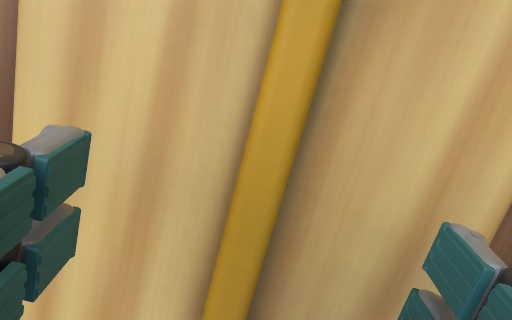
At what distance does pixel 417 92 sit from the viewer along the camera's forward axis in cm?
20.9

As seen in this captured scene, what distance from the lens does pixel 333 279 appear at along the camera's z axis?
0.250 m

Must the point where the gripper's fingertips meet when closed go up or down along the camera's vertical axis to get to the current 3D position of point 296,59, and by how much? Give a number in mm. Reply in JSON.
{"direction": "up", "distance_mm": 73}

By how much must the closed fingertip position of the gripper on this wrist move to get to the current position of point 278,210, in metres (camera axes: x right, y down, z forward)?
(0.012, 0.000, 0.076)

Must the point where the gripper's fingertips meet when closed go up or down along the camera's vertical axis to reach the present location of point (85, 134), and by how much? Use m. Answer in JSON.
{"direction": "up", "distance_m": 0.035}

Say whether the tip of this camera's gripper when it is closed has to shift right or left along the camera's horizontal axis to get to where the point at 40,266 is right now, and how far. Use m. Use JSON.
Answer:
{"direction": "left", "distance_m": 0.062}

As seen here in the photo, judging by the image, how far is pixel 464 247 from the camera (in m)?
0.129

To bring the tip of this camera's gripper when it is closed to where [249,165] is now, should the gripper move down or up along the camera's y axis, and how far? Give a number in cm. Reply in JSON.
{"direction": "up", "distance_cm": 2.4}

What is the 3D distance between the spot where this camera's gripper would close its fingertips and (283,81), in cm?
8.0

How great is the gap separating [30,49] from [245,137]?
4.82 inches

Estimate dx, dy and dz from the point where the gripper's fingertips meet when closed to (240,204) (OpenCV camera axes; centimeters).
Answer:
(-0.8, -0.4, 7.1)

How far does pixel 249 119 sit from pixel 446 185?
11.0 centimetres

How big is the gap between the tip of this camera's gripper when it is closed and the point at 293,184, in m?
0.088

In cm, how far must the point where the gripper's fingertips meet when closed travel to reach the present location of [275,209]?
7.3

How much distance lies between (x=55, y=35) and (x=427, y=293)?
0.692 ft

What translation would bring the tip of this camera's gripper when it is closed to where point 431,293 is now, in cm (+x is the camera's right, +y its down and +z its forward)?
(6.3, 2.0, 0.3)

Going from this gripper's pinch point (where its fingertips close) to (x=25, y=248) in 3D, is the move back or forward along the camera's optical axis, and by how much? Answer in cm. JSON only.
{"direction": "back", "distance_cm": 2.8}

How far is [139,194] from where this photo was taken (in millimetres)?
244

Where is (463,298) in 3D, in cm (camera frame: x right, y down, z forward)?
(6.1, 4.1, 12.4)

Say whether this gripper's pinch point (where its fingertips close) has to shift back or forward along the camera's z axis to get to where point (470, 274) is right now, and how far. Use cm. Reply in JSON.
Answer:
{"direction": "back", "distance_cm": 2.5}
